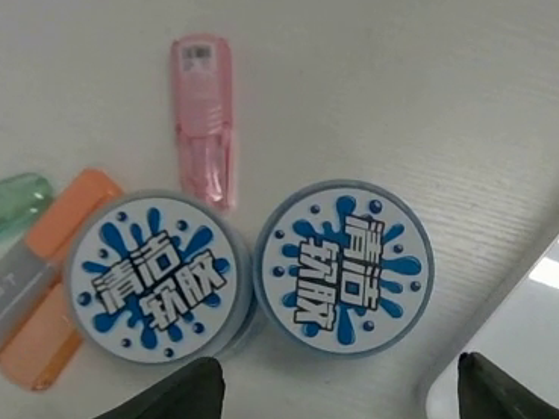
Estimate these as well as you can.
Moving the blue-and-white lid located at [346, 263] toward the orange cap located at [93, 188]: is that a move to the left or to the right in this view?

left

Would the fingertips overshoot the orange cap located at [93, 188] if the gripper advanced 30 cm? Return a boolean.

true

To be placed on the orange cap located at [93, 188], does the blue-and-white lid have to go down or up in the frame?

up

